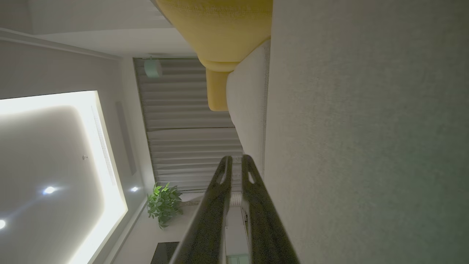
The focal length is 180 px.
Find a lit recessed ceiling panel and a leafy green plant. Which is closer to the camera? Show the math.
Lit recessed ceiling panel: pixel (55, 165), depth ≈ 199.6 cm
Leafy green plant: pixel (162, 203), depth ≈ 343.2 cm
Comparison: 199.6 < 343.2
Answer: lit recessed ceiling panel
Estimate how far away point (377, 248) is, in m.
0.129
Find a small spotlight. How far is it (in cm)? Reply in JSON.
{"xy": [49, 189], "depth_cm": 191.2}
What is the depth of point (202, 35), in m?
0.648
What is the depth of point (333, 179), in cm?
17.3
